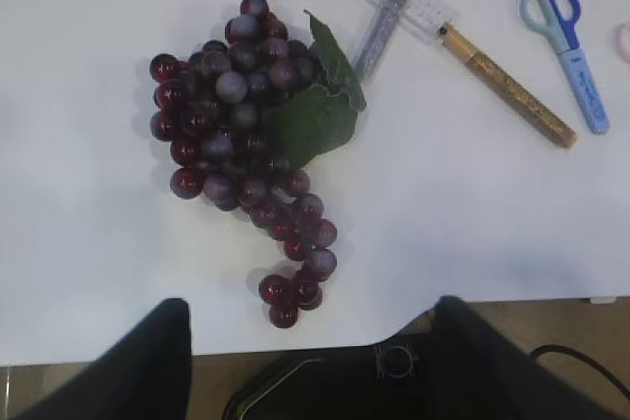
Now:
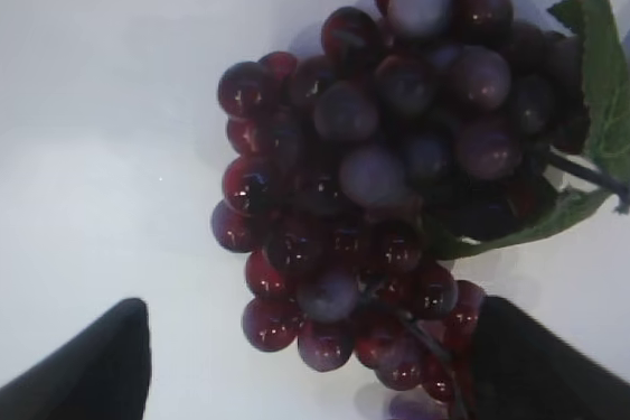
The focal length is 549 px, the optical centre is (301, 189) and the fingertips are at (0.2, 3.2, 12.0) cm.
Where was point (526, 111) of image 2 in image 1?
[302, 69]
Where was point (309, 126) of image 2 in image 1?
[199, 74]
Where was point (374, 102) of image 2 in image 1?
[229, 59]
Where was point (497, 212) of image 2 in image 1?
[295, 103]
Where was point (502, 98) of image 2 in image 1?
[286, 54]
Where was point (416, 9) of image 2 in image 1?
[243, 25]
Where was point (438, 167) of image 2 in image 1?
[263, 87]
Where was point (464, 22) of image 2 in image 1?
[266, 33]
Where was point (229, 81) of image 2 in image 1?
[157, 60]
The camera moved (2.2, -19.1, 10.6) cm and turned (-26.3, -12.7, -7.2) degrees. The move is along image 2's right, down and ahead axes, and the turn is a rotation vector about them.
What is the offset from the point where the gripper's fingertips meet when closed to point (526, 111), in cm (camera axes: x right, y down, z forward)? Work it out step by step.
Match in image 1: (302, 69)
Lens distortion: small
With the camera's turn undone = (302, 69) rotated by (26.3, 12.7, 7.2) degrees = (483, -250)
Shift in y = -250 - 111 = -361 px
Pixels from centre = -250 - 189 = -439 px
Depth = (focal length * move down - pixels from centre * move ahead) / shift = (549 * (-19.1) - (-439) * 10.6) / (-361) = (-10485.9 - (-4653.4)) / (-361) = -5832.5 / (-361) = 16.2 cm
Right of the camera = (x - centre x) * depth / focal length = (526 - 301) * 16.2 / 549 = 6.6 cm
Down from the camera = (y - centre y) * depth / focal length = (111 - 189) * 16.2 / 549 = -2.3 cm
Offset = (right, down, depth) - fingertips = (6.6, -2.3, 16.2) - (0.2, 3.2, 12.0) = (6.4, -5.5, 4.2) cm
Is that point where the fingertips would close? no
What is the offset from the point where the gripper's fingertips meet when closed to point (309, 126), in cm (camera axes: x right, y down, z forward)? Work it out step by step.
Match in image 1: (199, 74)
Lens distortion: small
With the camera's turn undone = (199, 74) rotated by (26.3, 12.7, 7.2) degrees = (351, -245)
Shift in y = -245 - 126 = -371 px
Pixels from centre = -245 - 189 = -434 px
Depth = (focal length * move down - pixels from centre * move ahead) / shift = (549 * (-19.1) - (-434) * 10.6) / (-371) = (-10485.9 - (-4600.4)) / (-371) = -5885.5 / (-371) = 15.9 cm
Right of the camera = (x - centre x) * depth / focal length = (309 - 301) * 15.9 / 549 = 0.2 cm
Down from the camera = (y - centre y) * depth / focal length = (126 - 189) * 15.9 / 549 = -1.8 cm
Offset = (right, down, depth) - fingertips = (0.2, -1.8, 15.9) - (0.2, 3.2, 12.0) = (0.0, -5.0, 3.9) cm
Is that point where the fingertips would close? no
